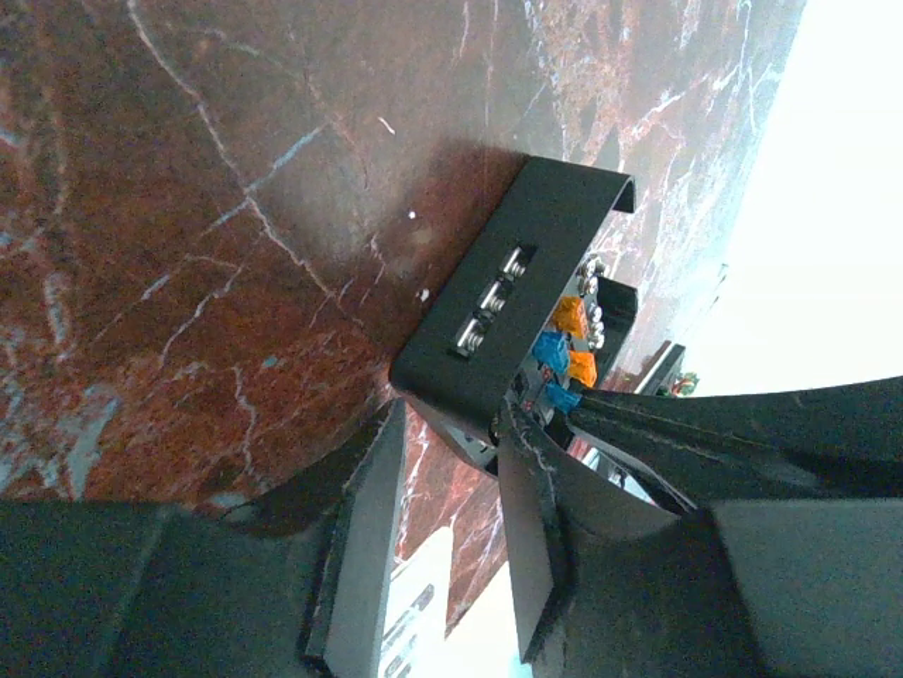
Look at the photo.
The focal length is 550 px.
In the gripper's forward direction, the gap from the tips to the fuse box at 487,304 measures 2 cm.
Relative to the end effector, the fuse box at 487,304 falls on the right.
